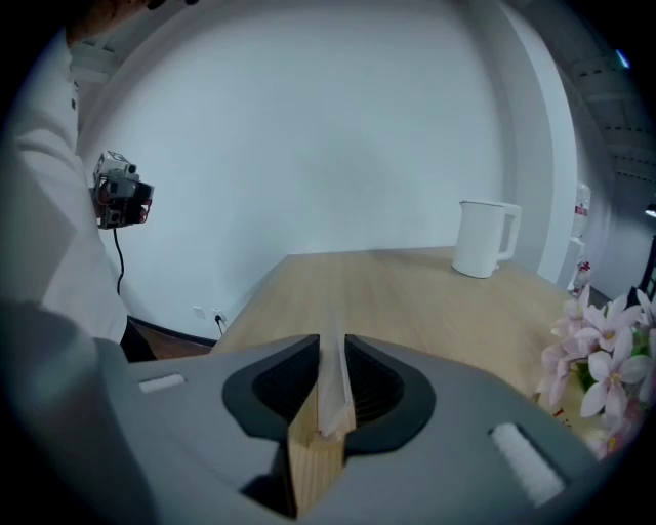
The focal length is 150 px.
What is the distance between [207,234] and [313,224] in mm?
565

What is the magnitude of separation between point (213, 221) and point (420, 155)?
0.993m

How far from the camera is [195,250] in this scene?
0.716 meters

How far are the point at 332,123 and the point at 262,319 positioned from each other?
0.707 meters

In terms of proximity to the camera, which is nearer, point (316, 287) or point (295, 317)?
point (295, 317)

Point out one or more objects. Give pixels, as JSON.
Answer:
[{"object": "card", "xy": [330, 360]}]

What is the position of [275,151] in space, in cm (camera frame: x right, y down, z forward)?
(-22.1, -44.6, 53.9)

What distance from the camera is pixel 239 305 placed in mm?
825

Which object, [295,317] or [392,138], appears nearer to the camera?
[295,317]

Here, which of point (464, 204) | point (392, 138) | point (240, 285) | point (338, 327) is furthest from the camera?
point (240, 285)

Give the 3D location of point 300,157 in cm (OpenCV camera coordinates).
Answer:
(-11.3, -41.0, 54.7)

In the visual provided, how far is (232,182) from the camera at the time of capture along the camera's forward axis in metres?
0.587

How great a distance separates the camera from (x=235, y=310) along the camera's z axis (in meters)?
0.843

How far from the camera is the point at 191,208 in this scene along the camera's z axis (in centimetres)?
63.3

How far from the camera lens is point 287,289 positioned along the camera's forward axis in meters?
0.421

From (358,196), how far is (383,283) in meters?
0.371

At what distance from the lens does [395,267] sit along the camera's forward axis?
492 millimetres

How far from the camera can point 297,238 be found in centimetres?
66.7
